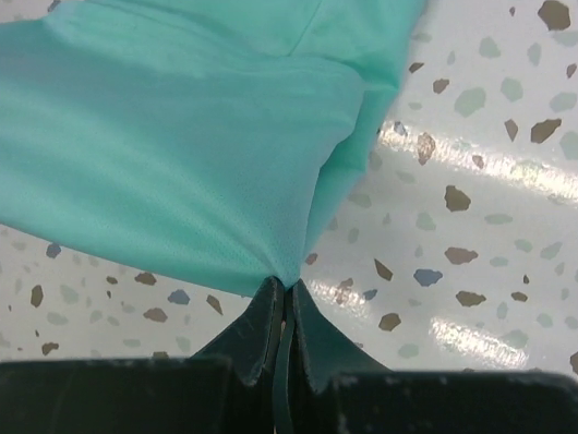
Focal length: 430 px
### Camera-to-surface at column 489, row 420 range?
It's about 3.0 cm away.

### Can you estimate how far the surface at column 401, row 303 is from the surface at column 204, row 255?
That's roughly 19.0 cm.

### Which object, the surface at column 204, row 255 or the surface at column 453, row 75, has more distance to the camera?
The surface at column 453, row 75, it's more distant.

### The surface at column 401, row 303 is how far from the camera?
30.3 cm, roughly.

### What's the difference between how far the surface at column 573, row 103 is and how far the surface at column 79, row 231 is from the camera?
The surface at column 573, row 103 is 9.9 cm farther back.

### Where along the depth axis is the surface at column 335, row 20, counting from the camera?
Around 28.8 cm.

